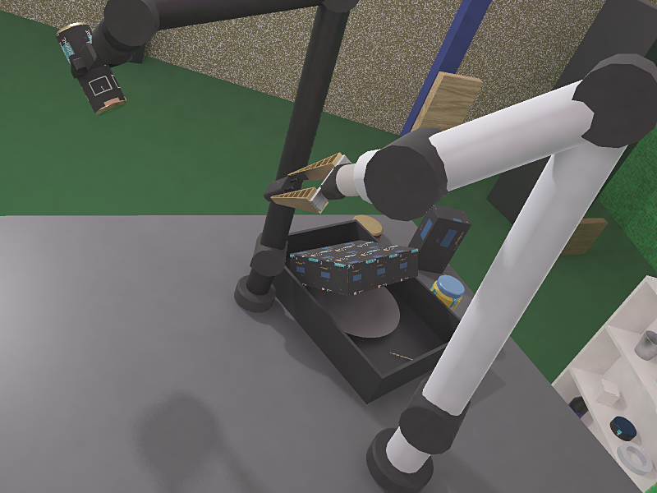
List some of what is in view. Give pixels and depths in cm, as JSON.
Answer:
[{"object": "box", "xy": [439, 237], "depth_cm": 142.6}, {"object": "plug", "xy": [279, 187], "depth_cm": 86.4}, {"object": "can", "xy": [96, 78], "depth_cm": 89.5}]

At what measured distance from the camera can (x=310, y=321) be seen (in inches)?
45.23

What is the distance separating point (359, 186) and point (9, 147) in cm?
237.5

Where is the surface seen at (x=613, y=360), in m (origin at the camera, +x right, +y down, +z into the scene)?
(1.116, 0.445, 2.262)

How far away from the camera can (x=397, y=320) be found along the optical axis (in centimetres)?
126.4

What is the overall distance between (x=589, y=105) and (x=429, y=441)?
0.527 m

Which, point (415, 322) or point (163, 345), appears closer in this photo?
point (163, 345)

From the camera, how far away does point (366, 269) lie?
114.0 centimetres

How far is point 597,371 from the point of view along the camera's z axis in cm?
230.0

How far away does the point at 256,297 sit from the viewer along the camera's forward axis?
1143mm

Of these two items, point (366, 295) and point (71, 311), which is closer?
point (71, 311)

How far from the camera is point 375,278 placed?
1.163 m

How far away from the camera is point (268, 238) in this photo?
1.071 metres

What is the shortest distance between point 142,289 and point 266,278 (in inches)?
9.28

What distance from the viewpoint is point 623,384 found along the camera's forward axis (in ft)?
7.195

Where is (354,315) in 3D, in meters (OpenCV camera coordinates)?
(0.056, 0.148, 1.247)

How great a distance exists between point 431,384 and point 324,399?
0.843ft

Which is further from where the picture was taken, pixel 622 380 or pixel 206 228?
pixel 622 380
